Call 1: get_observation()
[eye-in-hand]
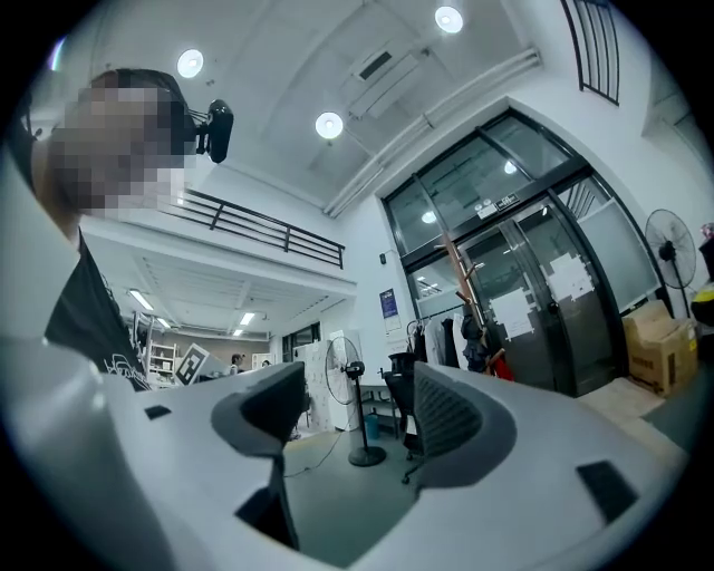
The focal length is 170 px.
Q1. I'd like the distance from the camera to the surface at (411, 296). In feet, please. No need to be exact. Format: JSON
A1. {"value_ft": 9}

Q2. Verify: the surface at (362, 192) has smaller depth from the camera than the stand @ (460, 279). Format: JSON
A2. {"value": false}

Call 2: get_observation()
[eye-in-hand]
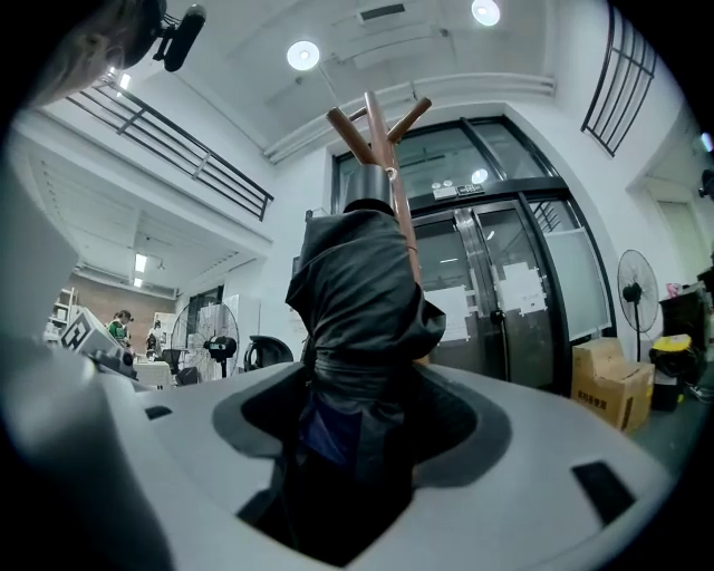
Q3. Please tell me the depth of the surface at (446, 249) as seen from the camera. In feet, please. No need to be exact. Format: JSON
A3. {"value_ft": 6}

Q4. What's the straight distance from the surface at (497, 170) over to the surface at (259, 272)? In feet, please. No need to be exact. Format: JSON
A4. {"value_ft": 12}

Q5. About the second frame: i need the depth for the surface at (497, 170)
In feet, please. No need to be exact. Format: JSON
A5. {"value_ft": 5}

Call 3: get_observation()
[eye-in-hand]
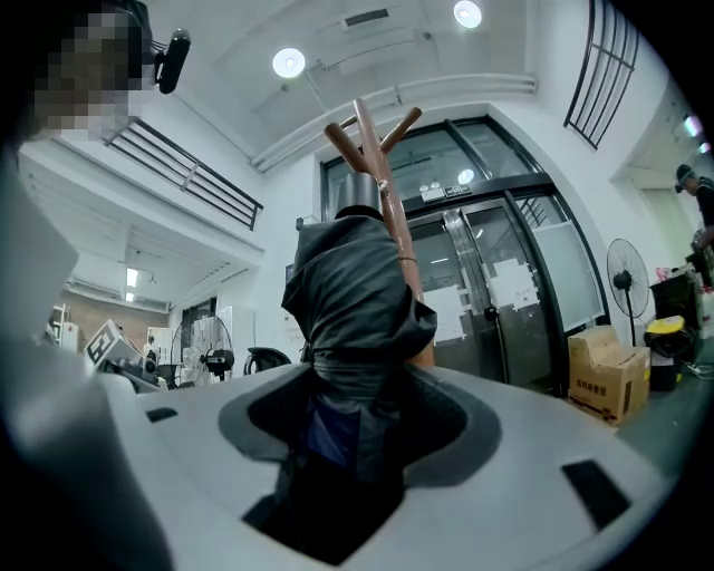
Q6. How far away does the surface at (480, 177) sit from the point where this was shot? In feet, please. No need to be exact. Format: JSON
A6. {"value_ft": 6}

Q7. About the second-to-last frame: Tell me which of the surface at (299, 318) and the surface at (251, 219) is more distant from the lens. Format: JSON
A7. {"value": "surface at (251, 219)"}

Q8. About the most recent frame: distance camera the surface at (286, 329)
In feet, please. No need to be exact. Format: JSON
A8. {"value_ft": 6}

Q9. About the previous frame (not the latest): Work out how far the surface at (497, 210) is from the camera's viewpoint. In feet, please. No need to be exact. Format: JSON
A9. {"value_ft": 5}

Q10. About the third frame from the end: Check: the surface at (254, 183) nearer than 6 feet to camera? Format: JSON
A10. {"value": false}

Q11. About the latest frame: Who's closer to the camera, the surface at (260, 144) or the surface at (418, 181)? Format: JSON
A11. {"value": "surface at (418, 181)"}

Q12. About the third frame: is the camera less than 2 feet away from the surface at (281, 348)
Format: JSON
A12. {"value": false}

